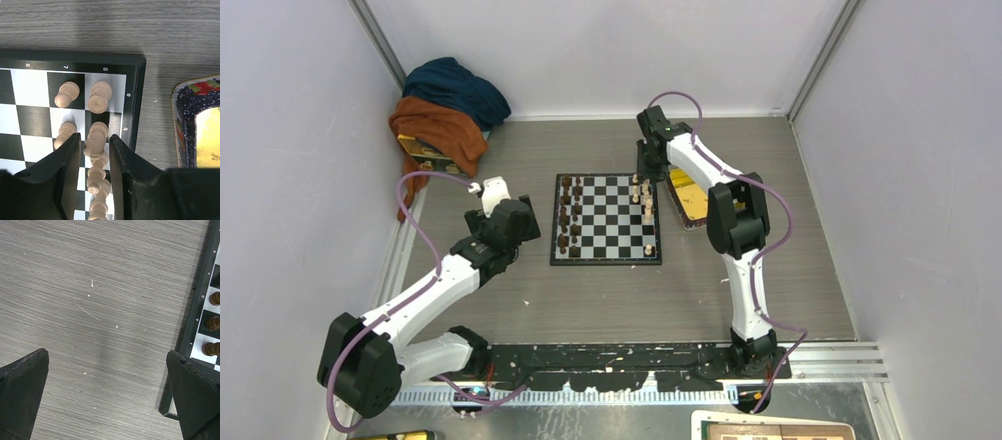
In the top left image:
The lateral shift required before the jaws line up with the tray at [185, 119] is 6.2 centimeters to the right.
